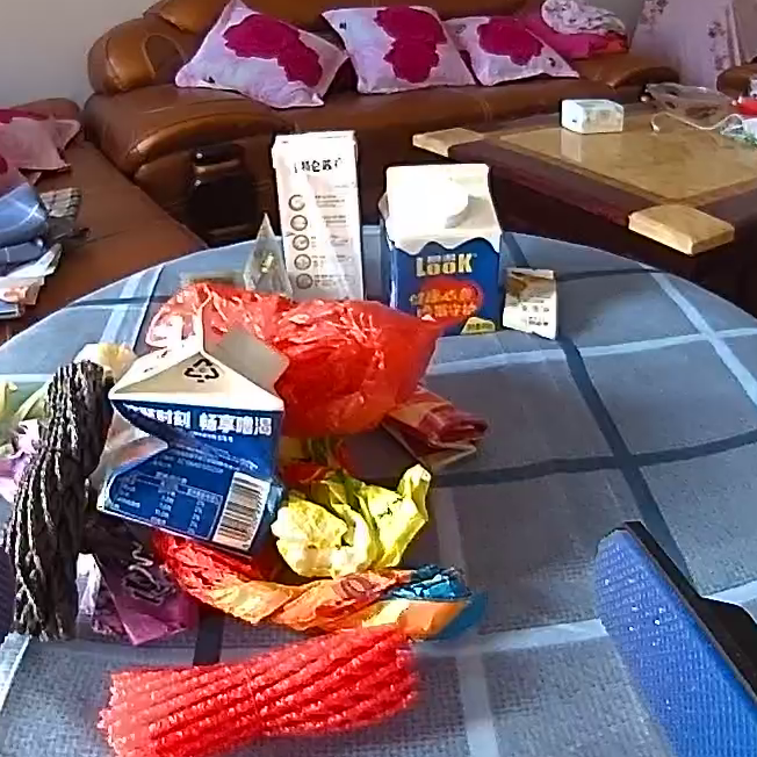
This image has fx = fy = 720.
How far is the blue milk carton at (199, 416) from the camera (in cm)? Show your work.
Real span ≈ 8.3 cm
Opposite edges: (184, 535), (211, 333)
Span in pixels = √((211 - 184)² + (535 - 333)²) = 204 px
Distance from the camera = focal length · real span / span in pixels = 720 · 8.3 / 204 = 29.3 cm
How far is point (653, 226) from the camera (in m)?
1.071
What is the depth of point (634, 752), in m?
0.203
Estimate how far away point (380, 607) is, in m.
0.266
